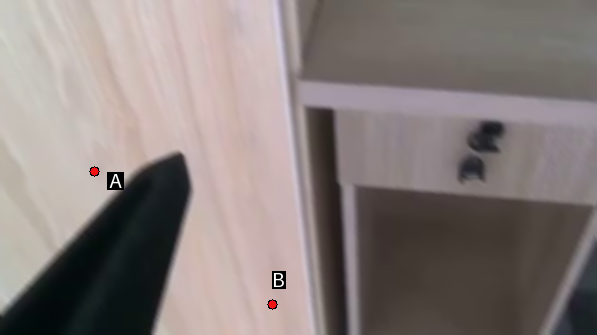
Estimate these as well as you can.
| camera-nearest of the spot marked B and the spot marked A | spot marked A |
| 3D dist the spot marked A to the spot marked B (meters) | 0.272 |
